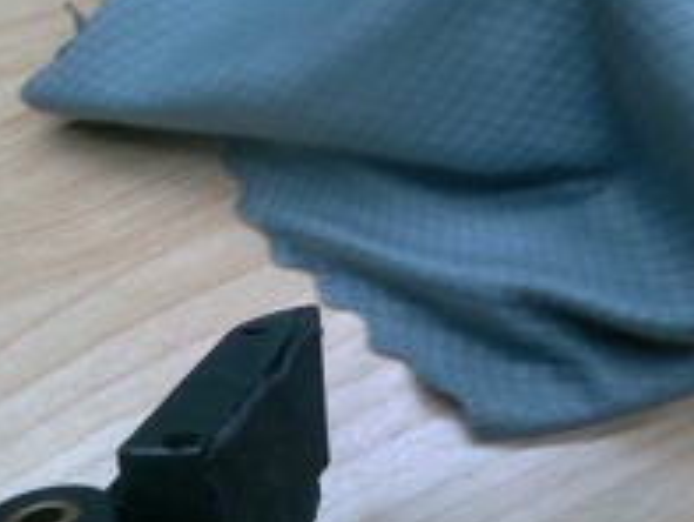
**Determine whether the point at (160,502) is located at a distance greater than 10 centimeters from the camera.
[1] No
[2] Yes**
[1]

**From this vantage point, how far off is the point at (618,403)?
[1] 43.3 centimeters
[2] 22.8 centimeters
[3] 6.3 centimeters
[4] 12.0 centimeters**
[4]

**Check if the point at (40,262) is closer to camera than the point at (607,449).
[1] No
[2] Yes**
[1]

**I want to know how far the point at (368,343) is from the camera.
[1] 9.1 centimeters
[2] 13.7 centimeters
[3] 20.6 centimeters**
[2]

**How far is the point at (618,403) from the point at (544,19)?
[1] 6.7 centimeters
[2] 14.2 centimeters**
[1]

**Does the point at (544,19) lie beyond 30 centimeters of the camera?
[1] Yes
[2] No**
[2]

